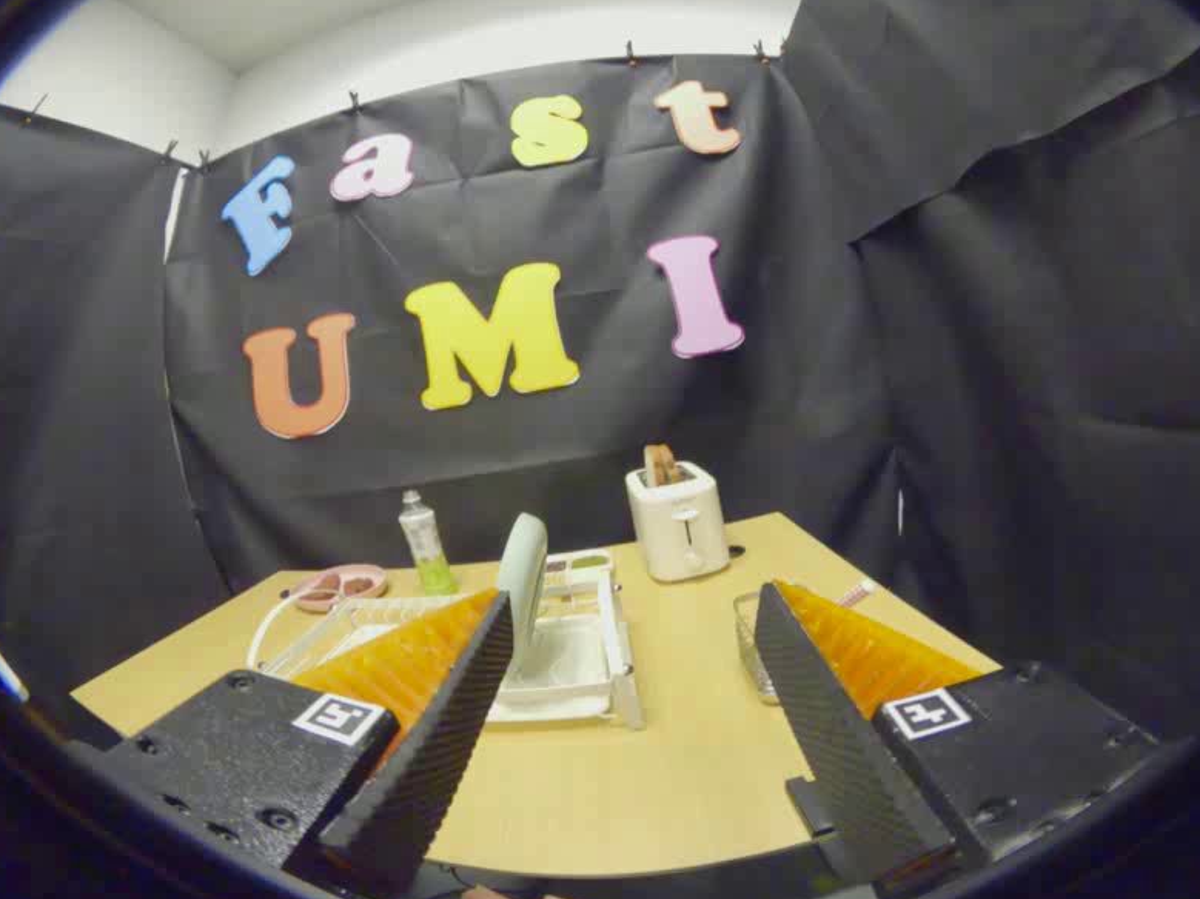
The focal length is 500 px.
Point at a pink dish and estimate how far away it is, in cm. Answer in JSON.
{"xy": [339, 587], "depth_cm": 77.5}
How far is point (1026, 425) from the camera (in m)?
0.611
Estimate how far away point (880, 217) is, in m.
0.912
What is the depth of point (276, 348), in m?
0.951
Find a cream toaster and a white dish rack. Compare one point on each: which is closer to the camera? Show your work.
Cream toaster: at (678, 521), depth ≈ 69.0 cm
White dish rack: at (576, 658), depth ≈ 50.1 cm
Compare the depths: 50.1 < 69.0
Closer to the camera: white dish rack
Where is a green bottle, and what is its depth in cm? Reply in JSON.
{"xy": [427, 542], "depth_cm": 73.7}
